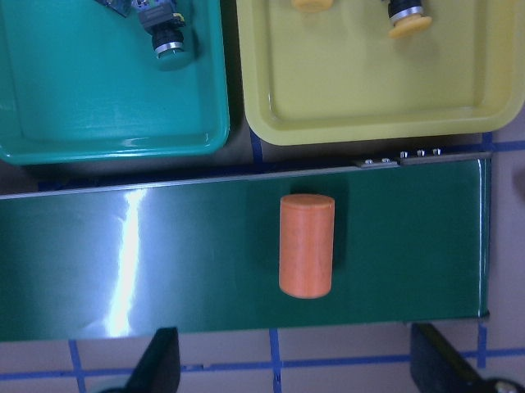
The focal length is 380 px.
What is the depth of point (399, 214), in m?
0.341
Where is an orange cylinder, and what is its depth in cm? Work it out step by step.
Position in the image: (307, 213)
Edge pixels: (305, 298), (308, 194)
Apparent size = √((308 - 305)² + (298 - 194)²) = 104 px
True size ≈ 9.0 cm
Depth = focal length · true size / apparent size = 380 · 9.0 / 104 = 32.9 cm
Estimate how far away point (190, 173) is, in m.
0.412
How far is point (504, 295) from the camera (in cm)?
42.1
